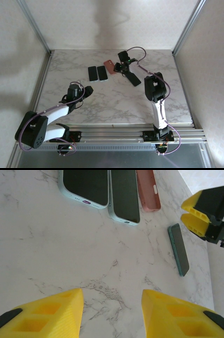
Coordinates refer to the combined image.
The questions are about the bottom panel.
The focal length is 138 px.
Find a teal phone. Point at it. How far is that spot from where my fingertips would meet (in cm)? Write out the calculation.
Where the fingertips would meet: at (112, 296), depth ≈ 9.5 cm
Teal phone: at (179, 248), depth ≈ 38.1 cm
Ahead = object depth - fingertip depth = 38.1 - 9.5 = 28.6 cm
Right of the fingertips ≈ 19.0 cm
Down from the fingertips ≈ -4.2 cm
Total distance = sqrt(ahead^2 + right^2 + down^2) = sqrt(28.6^2 + 19.0^2 + (-4.2)^2) = 34.6 cm
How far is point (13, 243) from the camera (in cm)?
12.2
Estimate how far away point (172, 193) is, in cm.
43.9
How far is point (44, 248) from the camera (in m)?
0.140
